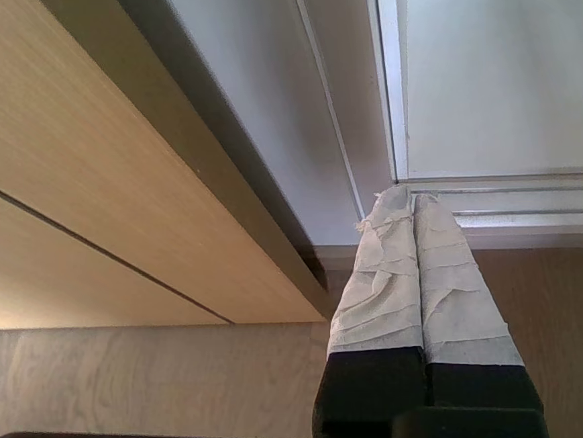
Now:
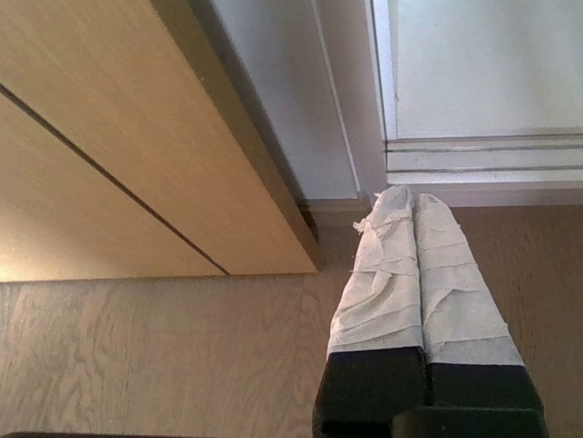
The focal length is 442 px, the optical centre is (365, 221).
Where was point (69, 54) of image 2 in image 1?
[51, 152]
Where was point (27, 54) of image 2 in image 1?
[6, 152]
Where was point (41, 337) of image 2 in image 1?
[39, 389]
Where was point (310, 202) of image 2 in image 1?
[317, 248]
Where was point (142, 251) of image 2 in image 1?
[143, 307]
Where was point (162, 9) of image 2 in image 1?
[152, 111]
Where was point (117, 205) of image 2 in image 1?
[113, 272]
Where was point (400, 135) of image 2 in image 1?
[412, 175]
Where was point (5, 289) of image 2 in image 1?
[3, 337]
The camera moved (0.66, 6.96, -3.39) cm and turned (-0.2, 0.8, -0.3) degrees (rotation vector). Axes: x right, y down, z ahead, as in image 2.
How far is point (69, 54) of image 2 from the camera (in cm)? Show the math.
In image 1: (51, 152)
Lens distortion: small
With the camera's turn undone = (51, 152) rotated by (0.2, -0.8, 0.3) degrees = (42, 148)
Shift in y = 148 - 54 = 94 px
Pixels from centre = 148 - 221 = -73 px
Depth = (focal length × move down - pixels from centre × move ahead) / shift = (442 × 6.96 - (-73) × (-3.39)) / 94 = (3076.32 - 247.47) / 94 = 2828.85 / 94 = 30.1 cm
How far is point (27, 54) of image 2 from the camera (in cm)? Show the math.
In image 1: (6, 152)
Lens distortion: small
With the camera's turn undone = (6, 152) rotated by (0.2, -0.8, 0.3) degrees = (-4, 148)
Shift in y = 148 - 54 = 94 px
Pixels from centre = 148 - 221 = -73 px
Depth = (focal length × move down - pixels from centre × move ahead) / shift = (442 × 6.96 - (-73) × (-3.39)) / 94 = (3076.32 - 247.47) / 94 = 2828.85 / 94 = 30.1 cm
